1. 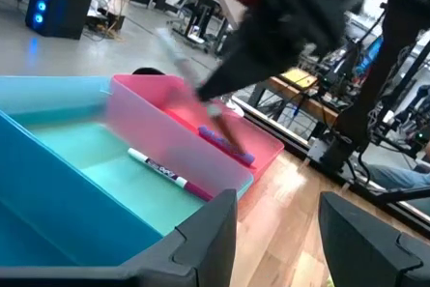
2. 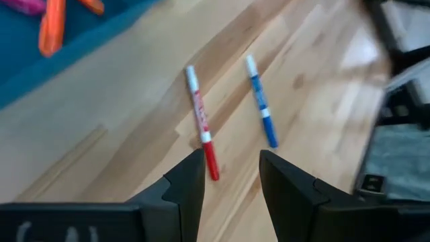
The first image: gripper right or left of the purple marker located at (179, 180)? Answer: Right
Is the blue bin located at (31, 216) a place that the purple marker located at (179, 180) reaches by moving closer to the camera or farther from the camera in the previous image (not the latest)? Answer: Closer
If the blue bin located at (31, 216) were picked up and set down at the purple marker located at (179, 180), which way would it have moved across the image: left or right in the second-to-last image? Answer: Right
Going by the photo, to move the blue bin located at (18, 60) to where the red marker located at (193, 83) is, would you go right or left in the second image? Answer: Right
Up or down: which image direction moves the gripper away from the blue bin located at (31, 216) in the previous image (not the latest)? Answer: Up
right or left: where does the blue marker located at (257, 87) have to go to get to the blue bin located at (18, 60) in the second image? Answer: Left
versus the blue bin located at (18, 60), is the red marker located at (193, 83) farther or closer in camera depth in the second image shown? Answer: Farther
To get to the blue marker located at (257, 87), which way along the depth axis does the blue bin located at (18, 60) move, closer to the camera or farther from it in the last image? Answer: Farther
